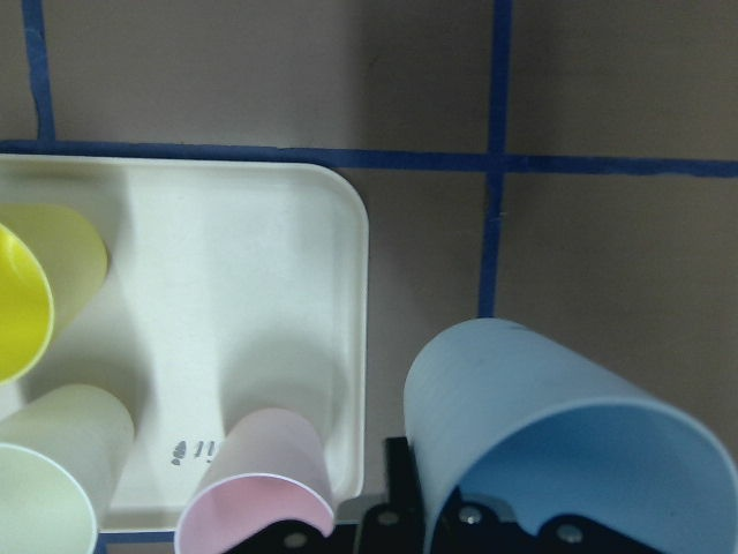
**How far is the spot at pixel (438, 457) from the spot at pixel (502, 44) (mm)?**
I get 237mm.

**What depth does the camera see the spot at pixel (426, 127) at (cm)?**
Maybe 29.4cm.

